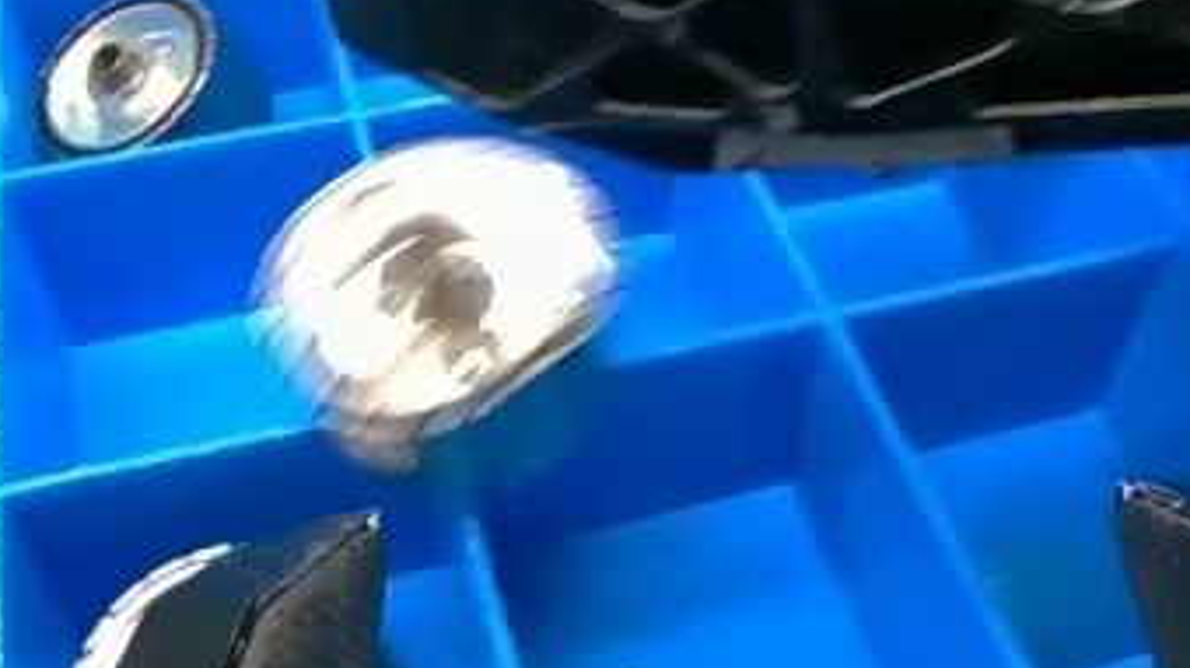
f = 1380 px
21 millimeters: is the metal roller wider than that? Reply YES or NO.
YES
Looking at this photo, what's the depth of the metal roller, in millimetres? Answer in a sentence.
The depth at the metal roller is 161 millimeters.
